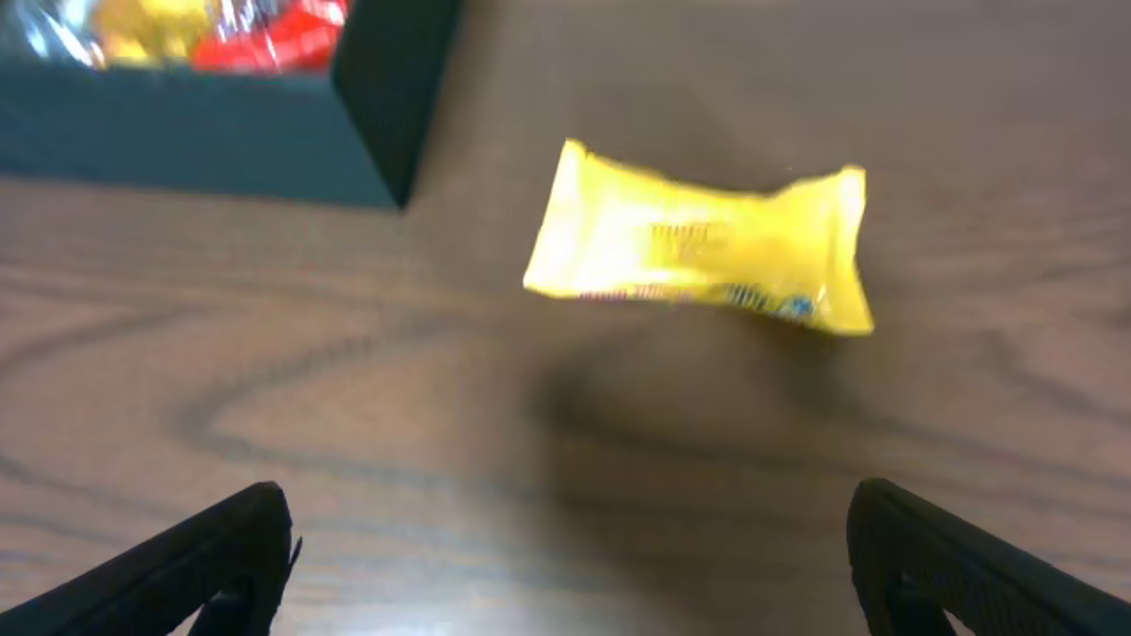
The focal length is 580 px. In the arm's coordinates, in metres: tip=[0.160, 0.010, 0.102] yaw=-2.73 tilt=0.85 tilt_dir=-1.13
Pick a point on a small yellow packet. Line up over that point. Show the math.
Small yellow packet: at (649, 237)
Where the gripper would land: (571, 550)
Error right in the image ≈ 0.030 m
Error up in the image ≈ 0.109 m
Image right, in the arm's axes = (cos(yaw), sin(yaw)) = (cos(-2.73), sin(-2.73)) = (-0.916, -0.400)
Image up, in the arm's axes = (-sin(yaw), cos(yaw)) = (0.400, -0.916)
Move = error right · image right + error up · image up = 0.030 · (-0.916, -0.400) + 0.109 · (0.400, -0.916) = (0.016, -0.112) m
New position = tip + move = (0.160, 0.010) + (0.016, -0.112) = (0.176, -0.102) m
Distance to move = √(0.016² + (-0.112)²) = 0.113 m
Lined up already (within 0.02 m)? 0.113 ≥ 0.02, so no
